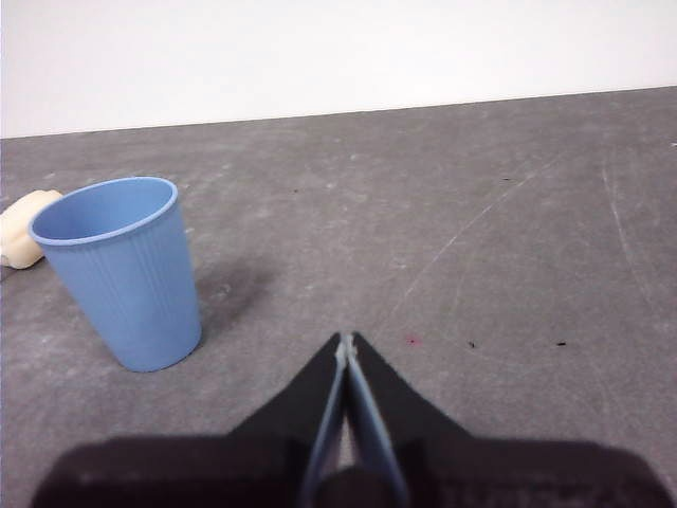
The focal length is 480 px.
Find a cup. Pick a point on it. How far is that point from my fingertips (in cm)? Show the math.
Where the fingertips would meet: at (346, 344), depth ≈ 13.4 cm
Cup: at (111, 238), depth ≈ 24.4 cm
Ahead = object depth − fingertip depth = 24.4 − 13.4 = 11.0 cm
Right of the fingertips ≈ -11.9 cm
Down from the fingertips ≈ -3.3 cm
Distance = √(ahead² + right² + down²) = √(11.0² + (-11.9)² + (-3.3)²) = 16.5 cm
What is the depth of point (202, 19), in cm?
69.7
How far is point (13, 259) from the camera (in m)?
0.41
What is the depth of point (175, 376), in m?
0.30
